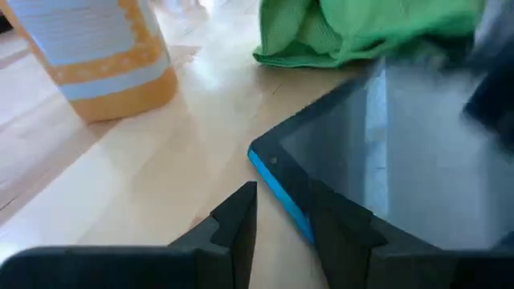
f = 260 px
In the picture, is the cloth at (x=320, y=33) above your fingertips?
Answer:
yes
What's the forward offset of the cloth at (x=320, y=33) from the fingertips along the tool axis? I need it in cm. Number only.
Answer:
11.2
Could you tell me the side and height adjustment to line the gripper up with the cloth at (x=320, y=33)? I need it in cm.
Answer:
3.4 to the right, 6.9 up
